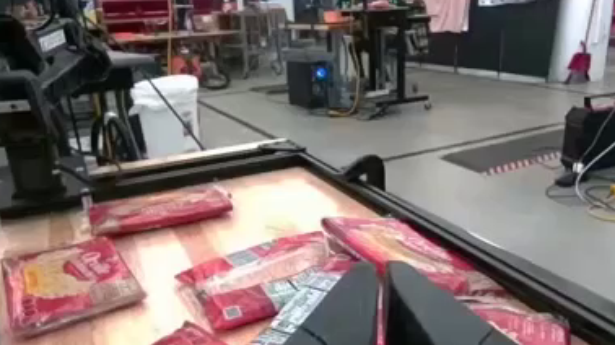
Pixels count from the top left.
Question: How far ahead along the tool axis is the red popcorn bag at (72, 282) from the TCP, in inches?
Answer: Roughly 12.8 inches

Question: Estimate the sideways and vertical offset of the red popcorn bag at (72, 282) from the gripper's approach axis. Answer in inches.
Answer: 9.6 inches to the left, then 7.3 inches down

